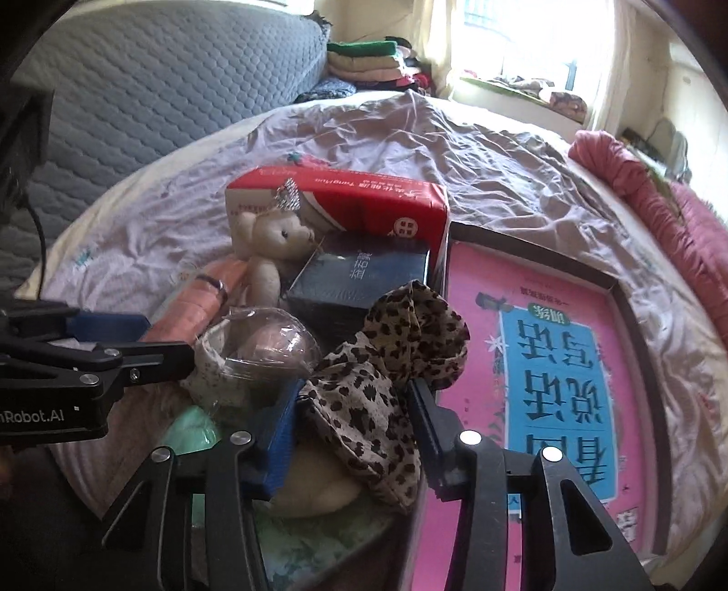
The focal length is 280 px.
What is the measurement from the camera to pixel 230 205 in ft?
0.66

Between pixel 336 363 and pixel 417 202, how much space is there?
0.12 m

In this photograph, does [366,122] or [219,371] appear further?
[366,122]

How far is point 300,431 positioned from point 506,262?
24.3 centimetres

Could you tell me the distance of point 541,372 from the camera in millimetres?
176

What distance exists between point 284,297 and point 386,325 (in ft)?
0.20

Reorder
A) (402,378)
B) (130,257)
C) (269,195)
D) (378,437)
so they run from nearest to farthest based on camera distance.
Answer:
1. (378,437)
2. (402,378)
3. (269,195)
4. (130,257)

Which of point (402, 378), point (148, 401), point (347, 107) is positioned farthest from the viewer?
point (347, 107)

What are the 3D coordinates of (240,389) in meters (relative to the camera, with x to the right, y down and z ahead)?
(-0.055, 0.037, 0.120)

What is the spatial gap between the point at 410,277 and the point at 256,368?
9.4cm

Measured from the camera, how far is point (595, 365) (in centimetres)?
17.8

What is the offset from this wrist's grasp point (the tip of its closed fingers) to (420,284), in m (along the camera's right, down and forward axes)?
(0.029, -0.049, 0.004)

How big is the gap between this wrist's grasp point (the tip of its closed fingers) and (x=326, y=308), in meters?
0.04

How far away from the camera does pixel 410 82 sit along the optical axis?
4.381 ft

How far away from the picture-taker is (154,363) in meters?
0.10

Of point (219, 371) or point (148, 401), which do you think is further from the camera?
point (148, 401)

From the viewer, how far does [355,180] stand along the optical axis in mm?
199

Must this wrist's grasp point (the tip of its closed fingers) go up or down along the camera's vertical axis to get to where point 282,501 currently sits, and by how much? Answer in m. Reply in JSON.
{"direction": "down", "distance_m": 0.039}

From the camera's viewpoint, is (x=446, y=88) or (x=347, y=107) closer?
(x=347, y=107)

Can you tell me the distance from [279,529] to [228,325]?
102 mm

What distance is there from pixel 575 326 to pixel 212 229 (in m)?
0.39

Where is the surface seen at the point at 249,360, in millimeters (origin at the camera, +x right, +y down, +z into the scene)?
(-49, 22, 119)

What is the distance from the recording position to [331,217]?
0.19 m

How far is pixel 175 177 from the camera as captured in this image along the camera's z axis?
0.37 meters

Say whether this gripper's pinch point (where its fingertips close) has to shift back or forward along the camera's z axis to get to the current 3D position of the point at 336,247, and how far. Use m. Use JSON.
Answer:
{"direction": "forward", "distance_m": 0.048}

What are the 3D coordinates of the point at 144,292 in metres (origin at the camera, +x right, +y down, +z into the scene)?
(-0.203, -0.018, 0.209)

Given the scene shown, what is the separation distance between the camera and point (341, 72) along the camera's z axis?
4.172 ft
